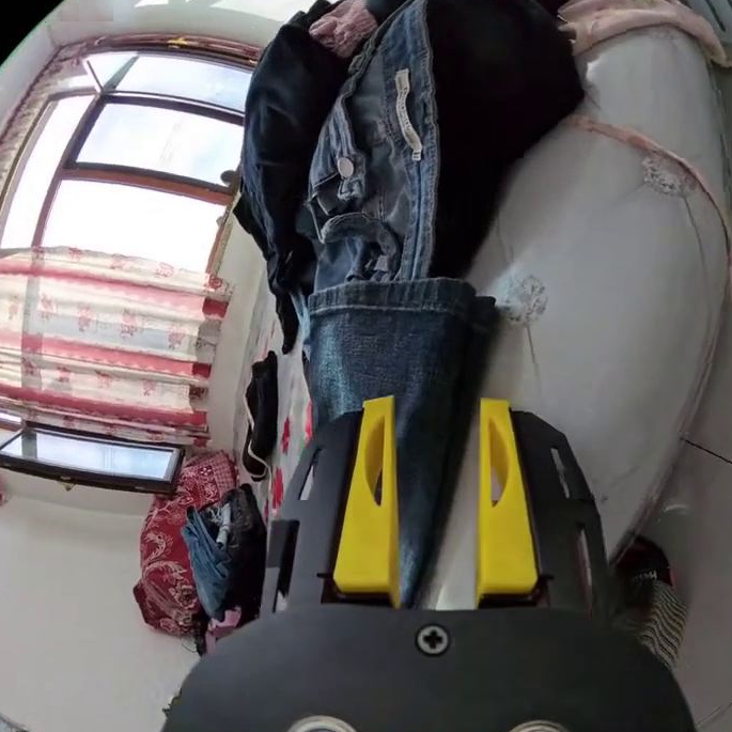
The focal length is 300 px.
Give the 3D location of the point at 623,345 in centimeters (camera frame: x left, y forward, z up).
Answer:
(-13.5, 12.2, 1.6)

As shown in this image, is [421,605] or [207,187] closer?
[421,605]

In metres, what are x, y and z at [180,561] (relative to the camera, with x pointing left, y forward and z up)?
(1.081, 1.277, -0.999)

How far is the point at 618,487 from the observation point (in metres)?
0.107

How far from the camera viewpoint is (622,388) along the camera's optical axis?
0.389ft

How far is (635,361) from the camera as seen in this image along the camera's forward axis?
11.5cm

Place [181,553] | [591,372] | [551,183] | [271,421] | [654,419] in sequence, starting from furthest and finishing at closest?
[181,553] → [271,421] → [551,183] → [591,372] → [654,419]

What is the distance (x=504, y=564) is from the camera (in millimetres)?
52

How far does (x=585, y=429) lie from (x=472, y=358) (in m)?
0.096

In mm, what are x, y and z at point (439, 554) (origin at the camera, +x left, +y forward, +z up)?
(-54, 199, -146)

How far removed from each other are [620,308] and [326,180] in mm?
326

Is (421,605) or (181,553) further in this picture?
(181,553)

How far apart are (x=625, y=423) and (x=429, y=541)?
6.68 inches

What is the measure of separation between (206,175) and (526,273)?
2.740 metres

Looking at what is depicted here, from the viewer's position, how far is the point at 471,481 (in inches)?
7.47

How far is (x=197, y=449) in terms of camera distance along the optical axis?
2140mm

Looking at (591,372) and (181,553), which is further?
(181,553)

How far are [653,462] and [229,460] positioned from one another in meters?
2.505

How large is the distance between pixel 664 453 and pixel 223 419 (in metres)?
2.494

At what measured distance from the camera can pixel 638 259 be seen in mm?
120

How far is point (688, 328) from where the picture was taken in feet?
0.306

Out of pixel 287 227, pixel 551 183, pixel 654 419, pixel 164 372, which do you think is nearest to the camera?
pixel 654 419

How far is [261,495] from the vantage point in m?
1.056
